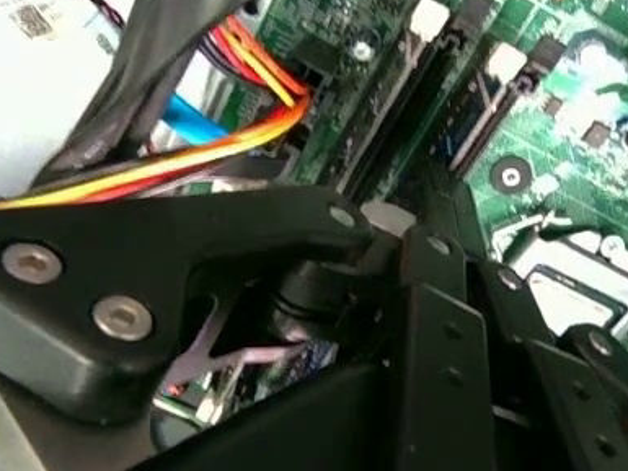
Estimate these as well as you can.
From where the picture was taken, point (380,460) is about 7.1 cm away.
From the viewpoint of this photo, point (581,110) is 16.9 cm away.
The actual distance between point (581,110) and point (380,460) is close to 13.1 cm.
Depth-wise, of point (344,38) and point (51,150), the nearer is point (344,38).
